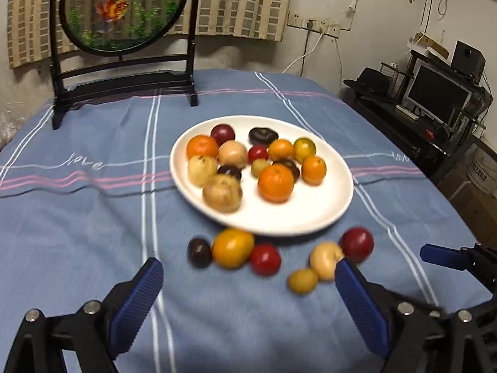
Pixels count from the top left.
Would you mind estimating how wide the dark wrinkled fruit seen at (200, 252) is in millimetres? A rough figure will do.
Answer: 23 millimeters
From the camera, how far is the dark wrinkled fruit seen at (200, 252) in millimetres? A rough figure will do.
Answer: 215 millimeters
What's the distance between the dark wrinkled fruit seen at (200, 252) and the monitor seen at (432, 91) in millimetres? A rough figure will do.
Answer: 1610 millimeters
